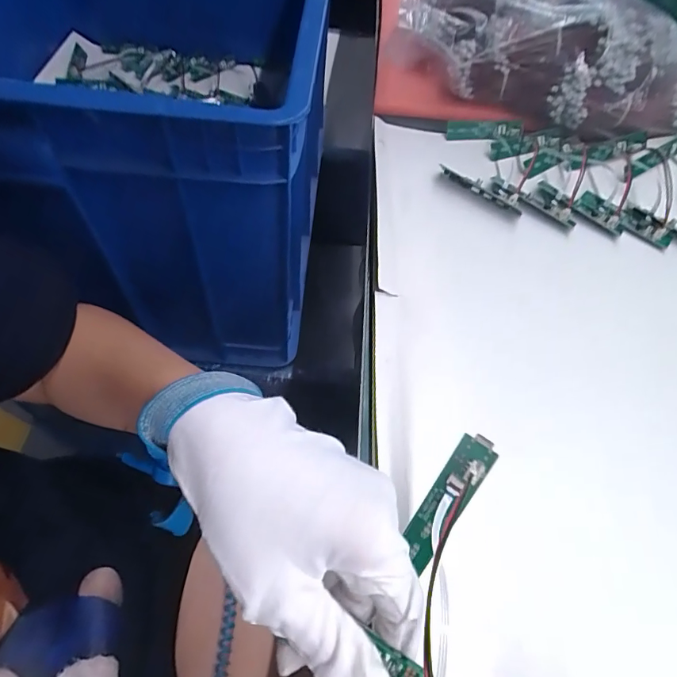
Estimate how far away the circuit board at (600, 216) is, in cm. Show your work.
Edges: (574, 202), (622, 230)
Physical span ≈ 5.0 cm
Span in the image = √((622 - 574)² + (230 - 202)²) = 56 px
Focal length ≈ 450 px
Depth = focal length · physical span / span in the image = 450 · 5.0 / 56 = 40.2 cm
